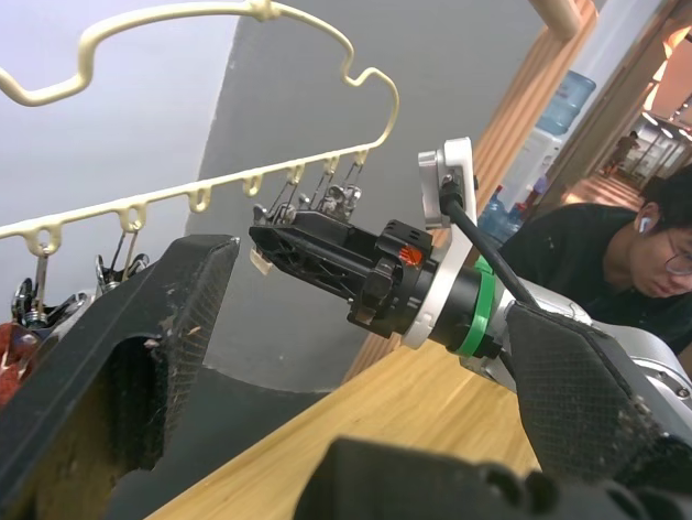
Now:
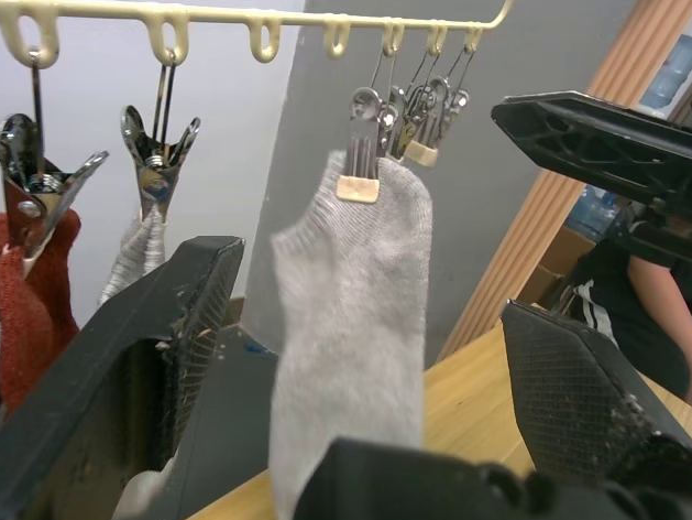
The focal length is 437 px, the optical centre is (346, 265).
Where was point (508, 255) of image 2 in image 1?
hidden
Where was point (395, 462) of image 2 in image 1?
on the gripper
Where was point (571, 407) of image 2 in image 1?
on the gripper
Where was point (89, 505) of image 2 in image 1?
on the gripper
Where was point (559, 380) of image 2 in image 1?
on the gripper
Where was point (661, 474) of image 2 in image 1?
on the gripper
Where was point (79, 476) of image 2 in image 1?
on the gripper
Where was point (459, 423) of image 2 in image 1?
hidden
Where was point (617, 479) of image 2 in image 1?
on the gripper
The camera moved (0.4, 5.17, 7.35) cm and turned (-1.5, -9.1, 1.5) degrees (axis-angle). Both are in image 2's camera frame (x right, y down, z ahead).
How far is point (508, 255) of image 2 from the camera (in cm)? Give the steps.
Match in image 1: hidden, so can't triangulate
Depth ≈ 58.4 cm
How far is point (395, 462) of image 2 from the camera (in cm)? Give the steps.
Match in image 1: it moves with the camera, so can't triangulate
Depth ≈ 5.5 cm
